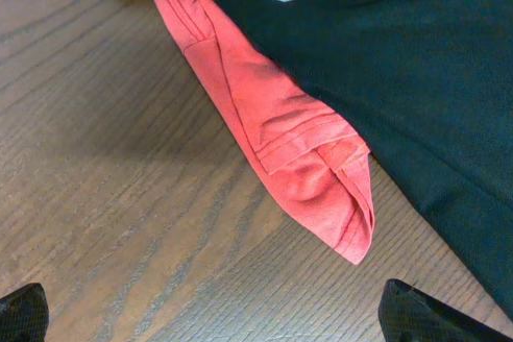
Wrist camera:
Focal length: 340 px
> how far ahead of the gripper tips is the black garment at pixel <425, 67> along its axis
No need to be exact. Write numbers in words.
Seven inches.
> Needed: the hand-frame displacement taking the fingertips to the coral-red garment at pixel <302, 146>. No need to be exact. Write numbers in words.
Two inches right, zero inches up and five inches forward.
> Is the black garment at pixel <425, 67> sitting left or right of the fingertips?
Right.
